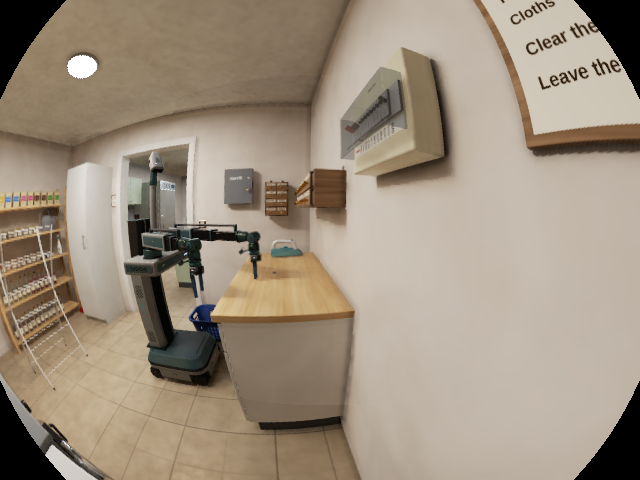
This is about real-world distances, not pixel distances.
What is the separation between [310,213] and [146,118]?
7.957 feet

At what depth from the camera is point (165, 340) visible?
3.967ft

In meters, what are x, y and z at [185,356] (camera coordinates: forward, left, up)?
(1.166, 0.993, -0.860)

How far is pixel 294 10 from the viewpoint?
2.242 ft

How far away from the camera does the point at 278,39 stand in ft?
3.119

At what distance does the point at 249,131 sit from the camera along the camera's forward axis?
1.977 m

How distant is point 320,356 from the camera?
85.4cm

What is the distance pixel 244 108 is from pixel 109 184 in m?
2.011

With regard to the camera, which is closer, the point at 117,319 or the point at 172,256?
the point at 172,256

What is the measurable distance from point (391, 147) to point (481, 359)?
0.420 meters

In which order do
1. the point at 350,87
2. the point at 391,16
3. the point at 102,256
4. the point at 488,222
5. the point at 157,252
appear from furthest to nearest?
the point at 102,256 → the point at 157,252 → the point at 350,87 → the point at 391,16 → the point at 488,222

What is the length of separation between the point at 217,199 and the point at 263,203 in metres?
0.511

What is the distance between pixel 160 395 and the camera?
93.3cm

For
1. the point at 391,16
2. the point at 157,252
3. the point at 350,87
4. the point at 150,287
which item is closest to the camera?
the point at 391,16

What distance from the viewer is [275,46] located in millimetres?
1026

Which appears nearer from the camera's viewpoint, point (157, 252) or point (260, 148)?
point (157, 252)

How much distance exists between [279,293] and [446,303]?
2.689 ft

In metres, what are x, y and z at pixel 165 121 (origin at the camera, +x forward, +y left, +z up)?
(1.747, 1.838, 1.410)

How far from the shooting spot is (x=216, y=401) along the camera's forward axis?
105.3 centimetres

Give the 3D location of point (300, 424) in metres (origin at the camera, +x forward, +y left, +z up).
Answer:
(0.923, 0.118, -1.113)

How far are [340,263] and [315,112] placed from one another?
153.2 centimetres

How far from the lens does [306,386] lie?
87.3 cm

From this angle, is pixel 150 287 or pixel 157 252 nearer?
pixel 157 252
